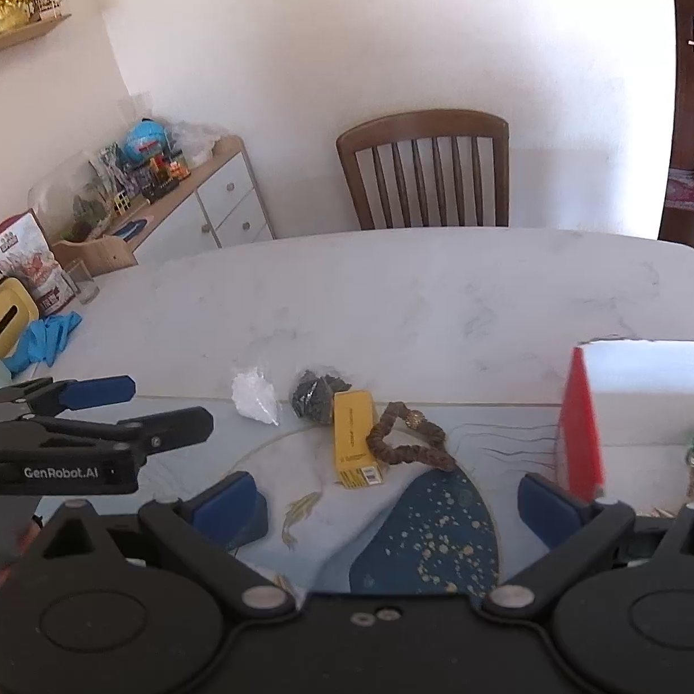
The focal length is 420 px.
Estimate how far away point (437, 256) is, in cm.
49.9
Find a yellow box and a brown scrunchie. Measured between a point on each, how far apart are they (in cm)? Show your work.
Yellow box: pixel (359, 468), depth ~ 29.4 cm
Brown scrunchie: pixel (434, 456), depth ~ 28.5 cm
Offset across the image ~ 5.3 cm
Depth offset = 29.4 - 28.5 = 0.9 cm
Straight-line distance = sqrt(offset across the image**2 + depth offset**2) = sqrt(5.3**2 + 0.9**2) = 5.4 cm
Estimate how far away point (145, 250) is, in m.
0.74
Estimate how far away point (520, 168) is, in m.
1.05
